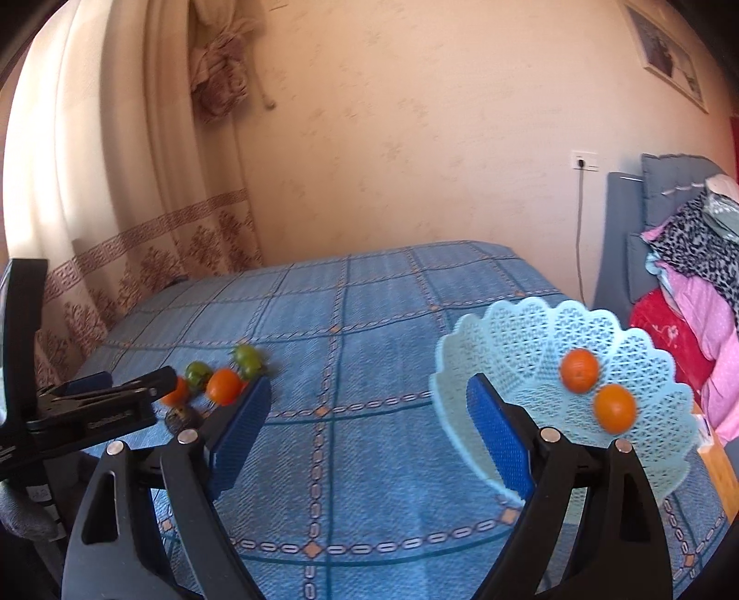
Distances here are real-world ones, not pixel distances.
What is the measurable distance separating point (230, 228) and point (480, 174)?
1.06 meters

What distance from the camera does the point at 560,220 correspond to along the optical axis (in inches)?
41.85

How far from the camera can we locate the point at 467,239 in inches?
45.13

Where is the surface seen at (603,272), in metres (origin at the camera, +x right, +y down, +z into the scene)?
(1.251, -0.161, 1.106)

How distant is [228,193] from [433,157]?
84.3 cm

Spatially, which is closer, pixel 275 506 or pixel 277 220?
pixel 275 506

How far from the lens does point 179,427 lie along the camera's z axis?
208 mm

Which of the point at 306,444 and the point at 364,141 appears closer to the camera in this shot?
the point at 306,444

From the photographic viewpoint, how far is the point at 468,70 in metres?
0.80

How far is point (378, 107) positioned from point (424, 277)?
0.87 m

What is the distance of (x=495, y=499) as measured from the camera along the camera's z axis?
0.459 ft

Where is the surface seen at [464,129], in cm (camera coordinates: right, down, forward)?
(39.1, -69.5, 93.1)

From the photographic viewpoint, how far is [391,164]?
102.4 centimetres

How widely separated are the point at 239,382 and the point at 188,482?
231mm

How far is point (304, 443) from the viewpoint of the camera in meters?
0.21

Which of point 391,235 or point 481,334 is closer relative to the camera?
point 481,334

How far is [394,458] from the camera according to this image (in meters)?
0.19
